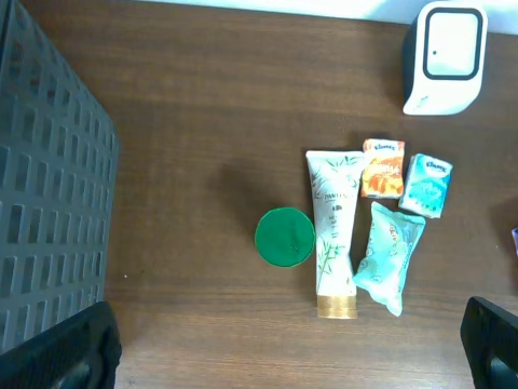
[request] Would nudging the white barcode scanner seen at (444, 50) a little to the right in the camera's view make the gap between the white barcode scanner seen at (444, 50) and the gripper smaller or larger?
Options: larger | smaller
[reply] larger
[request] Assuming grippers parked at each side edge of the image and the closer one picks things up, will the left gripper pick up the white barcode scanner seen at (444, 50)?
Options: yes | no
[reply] no
